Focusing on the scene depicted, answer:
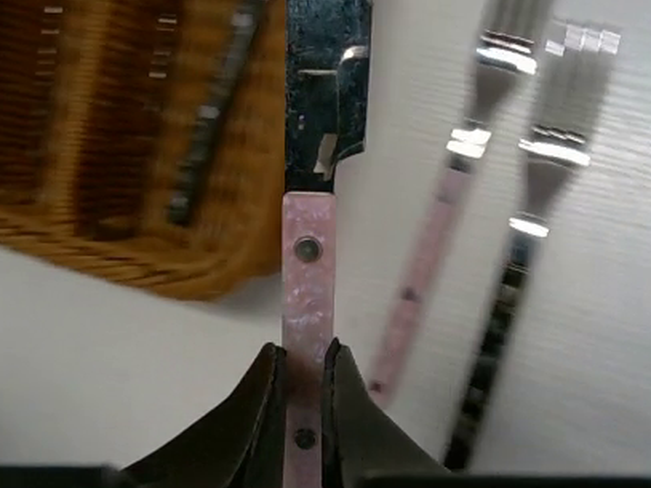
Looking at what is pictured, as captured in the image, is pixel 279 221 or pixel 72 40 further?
pixel 72 40

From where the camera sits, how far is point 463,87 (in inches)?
11.09

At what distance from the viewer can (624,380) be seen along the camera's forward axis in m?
0.251

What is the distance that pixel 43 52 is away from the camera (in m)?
0.361

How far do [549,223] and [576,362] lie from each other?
0.060 m

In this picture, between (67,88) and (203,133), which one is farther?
(67,88)

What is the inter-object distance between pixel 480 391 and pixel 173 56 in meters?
0.225

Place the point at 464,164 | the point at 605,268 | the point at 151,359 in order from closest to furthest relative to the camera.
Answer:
1. the point at 605,268
2. the point at 464,164
3. the point at 151,359

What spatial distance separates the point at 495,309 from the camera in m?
0.272

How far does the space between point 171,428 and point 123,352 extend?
2.01 inches

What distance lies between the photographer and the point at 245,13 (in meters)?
0.317

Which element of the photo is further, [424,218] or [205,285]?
[424,218]

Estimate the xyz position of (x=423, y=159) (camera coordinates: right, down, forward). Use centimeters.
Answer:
(4.4, -3.8, 28.8)

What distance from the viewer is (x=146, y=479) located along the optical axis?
0.233 feet

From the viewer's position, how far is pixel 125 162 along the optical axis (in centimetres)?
32.1

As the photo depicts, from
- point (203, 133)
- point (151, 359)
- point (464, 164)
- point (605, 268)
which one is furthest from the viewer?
point (151, 359)

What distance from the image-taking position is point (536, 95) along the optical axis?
0.884 feet

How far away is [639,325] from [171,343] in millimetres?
230

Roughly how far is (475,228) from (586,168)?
0.168 ft

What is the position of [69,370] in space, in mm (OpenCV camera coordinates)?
(-151, 75, 367)

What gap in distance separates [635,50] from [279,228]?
6.41 inches

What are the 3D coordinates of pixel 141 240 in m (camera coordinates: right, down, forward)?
(-0.094, -0.001, 0.321)

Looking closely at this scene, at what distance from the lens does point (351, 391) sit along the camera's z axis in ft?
0.363
